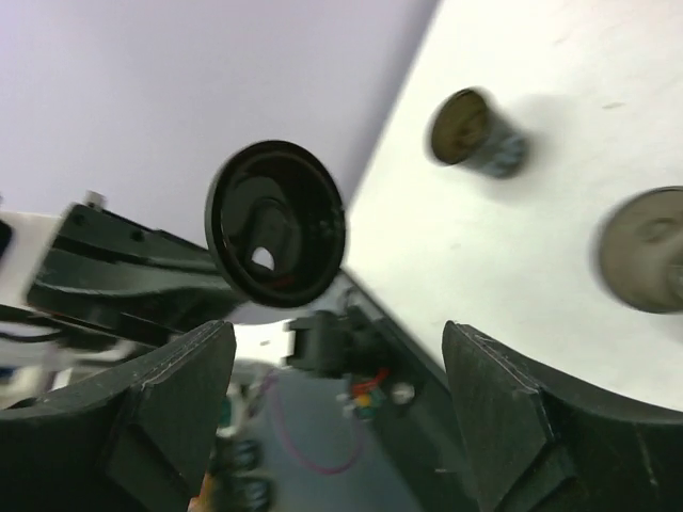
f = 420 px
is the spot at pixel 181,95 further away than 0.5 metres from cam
Yes
